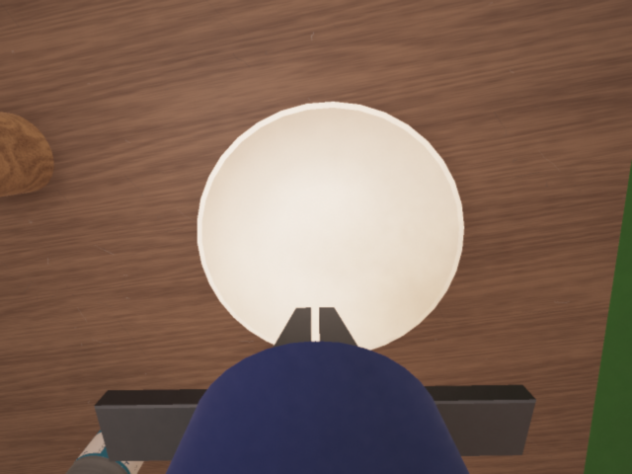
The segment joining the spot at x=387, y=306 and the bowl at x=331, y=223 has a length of 77 millimetres.
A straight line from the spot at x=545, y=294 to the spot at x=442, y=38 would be 215 millimetres long.
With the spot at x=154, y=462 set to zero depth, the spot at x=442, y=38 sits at -124 millimetres.
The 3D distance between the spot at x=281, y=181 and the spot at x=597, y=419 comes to 1533 millimetres.
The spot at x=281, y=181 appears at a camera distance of 210 millimetres.
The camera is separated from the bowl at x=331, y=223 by 222 millimetres.
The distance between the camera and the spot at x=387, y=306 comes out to 222 millimetres.
